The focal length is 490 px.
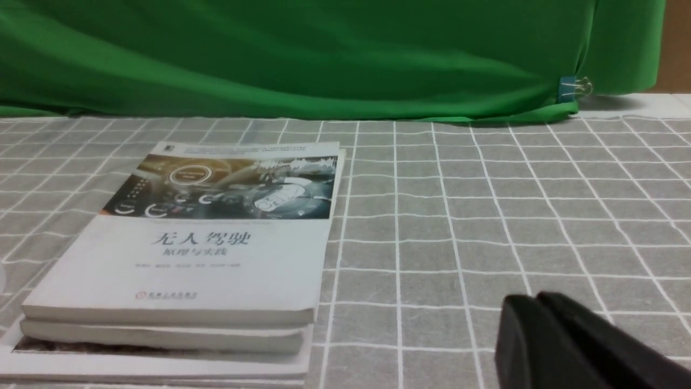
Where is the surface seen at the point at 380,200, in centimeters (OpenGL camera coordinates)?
(2.4, 0.3, -47.1)

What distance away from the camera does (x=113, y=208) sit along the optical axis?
420mm

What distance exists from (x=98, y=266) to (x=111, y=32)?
1.270 feet

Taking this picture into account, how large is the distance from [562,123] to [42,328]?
1.881 feet

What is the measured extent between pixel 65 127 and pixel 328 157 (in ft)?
1.236

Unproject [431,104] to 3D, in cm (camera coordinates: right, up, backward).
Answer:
(9.8, 12.8, -63.1)

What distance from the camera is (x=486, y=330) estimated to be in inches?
12.89

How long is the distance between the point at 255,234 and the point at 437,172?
219 mm

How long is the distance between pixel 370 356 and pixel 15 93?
62.0cm

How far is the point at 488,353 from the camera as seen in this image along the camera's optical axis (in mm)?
311

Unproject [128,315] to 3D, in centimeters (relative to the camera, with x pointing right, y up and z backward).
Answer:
(-14.2, -7.0, -30.7)

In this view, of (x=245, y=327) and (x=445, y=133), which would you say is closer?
(x=245, y=327)

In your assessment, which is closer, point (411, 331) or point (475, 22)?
point (411, 331)

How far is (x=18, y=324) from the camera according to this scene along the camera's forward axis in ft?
1.098

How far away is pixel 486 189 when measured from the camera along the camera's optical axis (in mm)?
484

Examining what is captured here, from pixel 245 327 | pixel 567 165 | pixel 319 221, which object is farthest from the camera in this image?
pixel 567 165

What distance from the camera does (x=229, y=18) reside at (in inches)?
23.20

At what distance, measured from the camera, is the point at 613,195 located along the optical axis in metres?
0.467

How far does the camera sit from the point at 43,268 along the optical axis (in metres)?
0.391

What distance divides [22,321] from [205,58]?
401 millimetres

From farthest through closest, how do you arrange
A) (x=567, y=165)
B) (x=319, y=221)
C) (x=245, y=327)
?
1. (x=567, y=165)
2. (x=319, y=221)
3. (x=245, y=327)

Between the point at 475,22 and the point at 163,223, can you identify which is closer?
the point at 163,223

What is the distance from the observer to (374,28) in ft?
1.923
